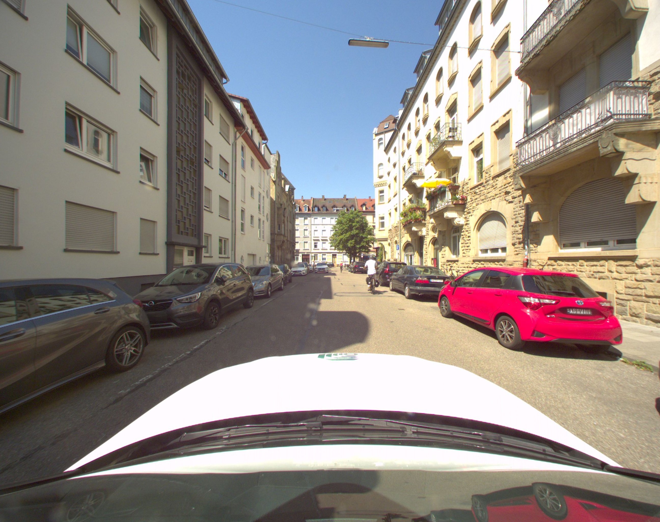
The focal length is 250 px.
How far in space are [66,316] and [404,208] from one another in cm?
2147

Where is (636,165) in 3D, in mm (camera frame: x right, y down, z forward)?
(6912, -2130, 5662)

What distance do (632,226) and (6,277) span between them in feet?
49.4

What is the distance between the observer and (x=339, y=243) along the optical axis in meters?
44.1

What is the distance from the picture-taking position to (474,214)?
1273cm

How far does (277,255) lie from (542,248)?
32.4 metres

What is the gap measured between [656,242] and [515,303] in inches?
175

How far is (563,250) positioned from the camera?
814cm

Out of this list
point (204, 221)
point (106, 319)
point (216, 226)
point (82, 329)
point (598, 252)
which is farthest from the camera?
point (216, 226)

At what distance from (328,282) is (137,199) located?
39.3 ft

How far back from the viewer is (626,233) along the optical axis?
20.9 ft

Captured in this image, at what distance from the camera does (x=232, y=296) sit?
685 cm

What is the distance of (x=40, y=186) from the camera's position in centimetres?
638

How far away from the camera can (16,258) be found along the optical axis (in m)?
5.89

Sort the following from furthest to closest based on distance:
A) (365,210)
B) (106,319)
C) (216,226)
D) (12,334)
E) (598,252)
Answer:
1. (365,210)
2. (216,226)
3. (598,252)
4. (106,319)
5. (12,334)

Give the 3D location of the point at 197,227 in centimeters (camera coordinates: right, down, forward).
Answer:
(-768, -176, 1383)

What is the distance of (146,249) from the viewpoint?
10.2 meters

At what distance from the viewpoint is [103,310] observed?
11.0ft

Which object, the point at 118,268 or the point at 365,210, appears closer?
the point at 118,268

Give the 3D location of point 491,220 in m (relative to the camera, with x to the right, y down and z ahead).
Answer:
(7.51, -1.84, 11.83)

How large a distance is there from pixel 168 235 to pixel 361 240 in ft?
112

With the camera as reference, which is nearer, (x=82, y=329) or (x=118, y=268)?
(x=82, y=329)

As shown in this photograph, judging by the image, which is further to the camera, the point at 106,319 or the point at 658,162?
the point at 658,162
